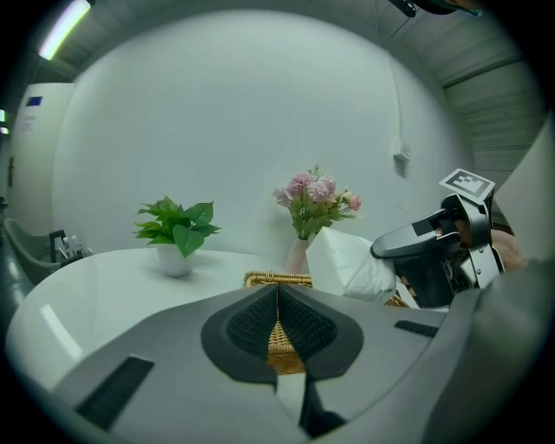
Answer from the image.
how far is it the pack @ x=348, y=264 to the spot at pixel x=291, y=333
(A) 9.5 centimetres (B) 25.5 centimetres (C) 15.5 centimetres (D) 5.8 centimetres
A
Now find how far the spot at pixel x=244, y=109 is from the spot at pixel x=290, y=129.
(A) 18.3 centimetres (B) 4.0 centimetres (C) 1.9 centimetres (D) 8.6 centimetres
A
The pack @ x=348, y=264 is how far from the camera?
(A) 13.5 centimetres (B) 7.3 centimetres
A
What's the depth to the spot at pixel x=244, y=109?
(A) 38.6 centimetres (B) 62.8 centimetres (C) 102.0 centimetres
A
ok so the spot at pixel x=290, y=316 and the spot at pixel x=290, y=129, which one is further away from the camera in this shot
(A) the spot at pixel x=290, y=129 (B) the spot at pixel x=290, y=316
A
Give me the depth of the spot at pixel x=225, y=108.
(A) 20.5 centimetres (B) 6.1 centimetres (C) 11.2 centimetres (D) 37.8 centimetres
D
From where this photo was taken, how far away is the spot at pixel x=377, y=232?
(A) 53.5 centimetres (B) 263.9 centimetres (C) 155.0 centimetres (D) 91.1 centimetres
A
